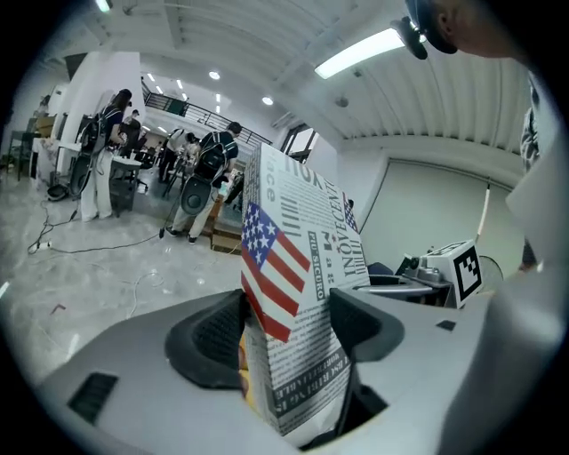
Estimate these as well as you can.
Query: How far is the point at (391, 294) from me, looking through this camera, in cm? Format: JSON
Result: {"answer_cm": 10.9}
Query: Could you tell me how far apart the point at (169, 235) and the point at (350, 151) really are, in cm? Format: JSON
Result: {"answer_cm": 353.6}
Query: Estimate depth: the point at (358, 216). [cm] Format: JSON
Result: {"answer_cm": 207.7}
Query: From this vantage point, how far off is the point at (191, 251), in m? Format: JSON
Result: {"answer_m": 1.469}
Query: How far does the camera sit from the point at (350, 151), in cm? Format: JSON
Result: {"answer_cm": 246.5}
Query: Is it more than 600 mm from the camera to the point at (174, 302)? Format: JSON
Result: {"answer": true}
